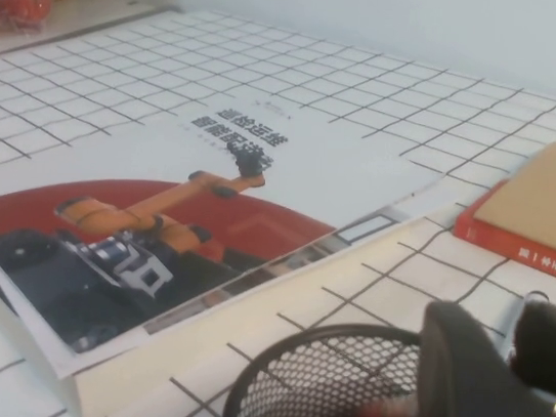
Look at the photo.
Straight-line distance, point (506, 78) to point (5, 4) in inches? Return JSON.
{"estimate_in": 29.1}
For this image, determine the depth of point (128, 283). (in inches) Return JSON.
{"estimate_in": 13.2}
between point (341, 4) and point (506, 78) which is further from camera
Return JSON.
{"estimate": "point (341, 4)"}
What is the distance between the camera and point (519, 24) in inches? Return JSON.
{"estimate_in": 28.4}
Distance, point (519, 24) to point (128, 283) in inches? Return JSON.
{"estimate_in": 22.8}
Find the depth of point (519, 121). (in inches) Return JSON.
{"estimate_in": 25.7}
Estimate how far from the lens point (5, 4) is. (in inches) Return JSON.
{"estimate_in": 37.9}
